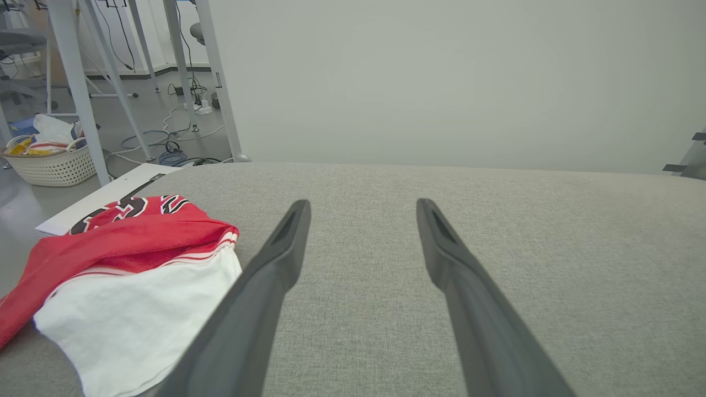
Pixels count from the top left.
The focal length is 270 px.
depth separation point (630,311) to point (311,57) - 0.355 metres
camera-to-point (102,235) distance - 0.232 metres
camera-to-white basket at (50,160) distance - 0.946 metres
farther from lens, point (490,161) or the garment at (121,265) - point (490,161)
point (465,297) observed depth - 0.067 metres
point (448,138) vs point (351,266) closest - point (351,266)
